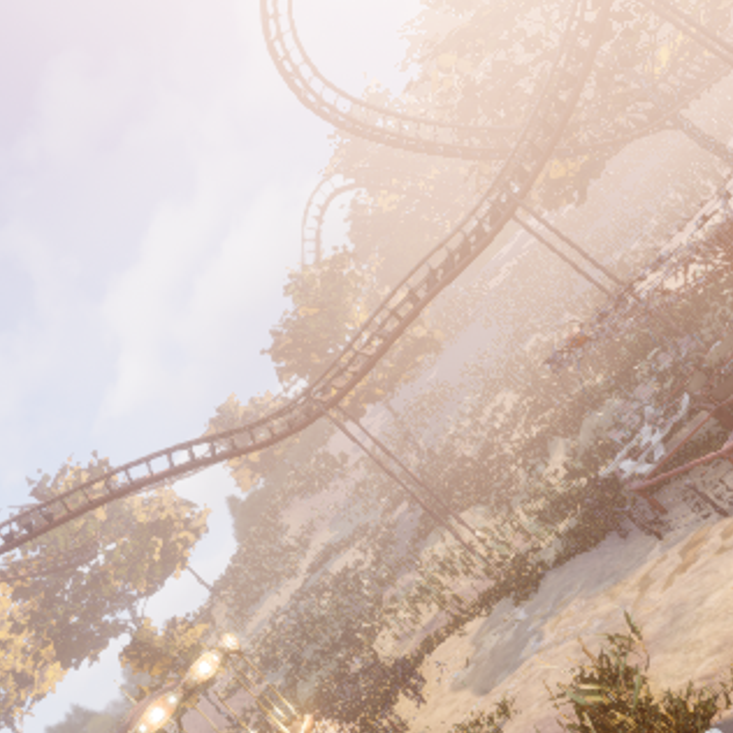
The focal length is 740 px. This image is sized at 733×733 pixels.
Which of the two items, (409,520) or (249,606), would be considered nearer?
(409,520)

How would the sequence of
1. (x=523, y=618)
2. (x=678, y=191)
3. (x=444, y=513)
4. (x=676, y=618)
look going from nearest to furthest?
(x=676, y=618)
(x=523, y=618)
(x=444, y=513)
(x=678, y=191)

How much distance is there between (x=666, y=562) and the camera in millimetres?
15678

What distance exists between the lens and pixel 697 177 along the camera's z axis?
55.4 meters

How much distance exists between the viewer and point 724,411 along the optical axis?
20938mm

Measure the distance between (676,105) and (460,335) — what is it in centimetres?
4083

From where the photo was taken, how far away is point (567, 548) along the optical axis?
21.4m

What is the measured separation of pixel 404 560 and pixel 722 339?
2014cm

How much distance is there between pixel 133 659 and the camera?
3716 centimetres

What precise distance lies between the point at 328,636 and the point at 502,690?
78.0 ft

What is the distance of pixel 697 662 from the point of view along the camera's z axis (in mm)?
11076

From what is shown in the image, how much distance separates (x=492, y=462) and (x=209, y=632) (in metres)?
36.1

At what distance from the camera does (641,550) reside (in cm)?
1743

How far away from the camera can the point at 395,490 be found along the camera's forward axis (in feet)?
175

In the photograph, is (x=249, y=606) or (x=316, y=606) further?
(x=249, y=606)

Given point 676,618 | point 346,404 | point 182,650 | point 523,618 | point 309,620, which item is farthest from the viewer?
point 346,404

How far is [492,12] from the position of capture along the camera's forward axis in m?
37.8

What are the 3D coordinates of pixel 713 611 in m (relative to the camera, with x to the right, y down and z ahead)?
(5.03, 3.74, 12.03)

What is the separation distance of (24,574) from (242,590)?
21.9 metres

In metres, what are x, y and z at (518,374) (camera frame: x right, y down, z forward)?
(9.68, 0.88, 53.29)

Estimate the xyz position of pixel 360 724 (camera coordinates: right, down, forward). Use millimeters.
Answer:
(-256, 11162, 22450)

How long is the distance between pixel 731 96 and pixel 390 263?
31503 millimetres
